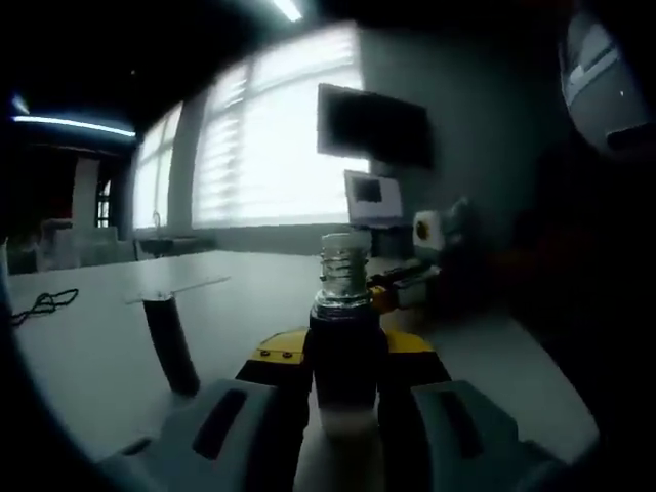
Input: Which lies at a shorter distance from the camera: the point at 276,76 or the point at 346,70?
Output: Going with the point at 346,70.
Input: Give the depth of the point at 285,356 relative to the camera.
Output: Looks like 8.4 cm.
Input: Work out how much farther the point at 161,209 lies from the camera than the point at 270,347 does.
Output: Roughly 207.9 cm farther from the camera.
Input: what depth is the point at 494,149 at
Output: Approximately 95.6 cm.
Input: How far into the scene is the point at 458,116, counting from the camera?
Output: 102.1 cm, roughly.
